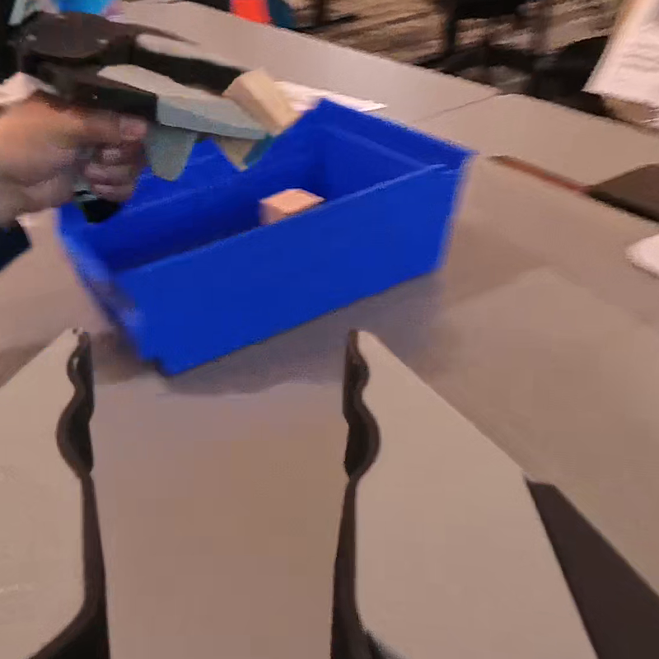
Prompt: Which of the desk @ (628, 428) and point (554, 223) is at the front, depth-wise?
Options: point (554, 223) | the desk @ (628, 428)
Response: the desk @ (628, 428)

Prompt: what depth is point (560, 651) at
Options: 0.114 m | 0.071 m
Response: 0.071 m

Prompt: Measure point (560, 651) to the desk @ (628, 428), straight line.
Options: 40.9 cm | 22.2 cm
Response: 40.9 cm

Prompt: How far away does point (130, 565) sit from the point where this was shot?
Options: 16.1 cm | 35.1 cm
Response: 35.1 cm

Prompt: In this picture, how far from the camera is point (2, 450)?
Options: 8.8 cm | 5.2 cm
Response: 8.8 cm

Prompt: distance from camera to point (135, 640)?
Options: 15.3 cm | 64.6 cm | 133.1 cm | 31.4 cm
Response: 31.4 cm

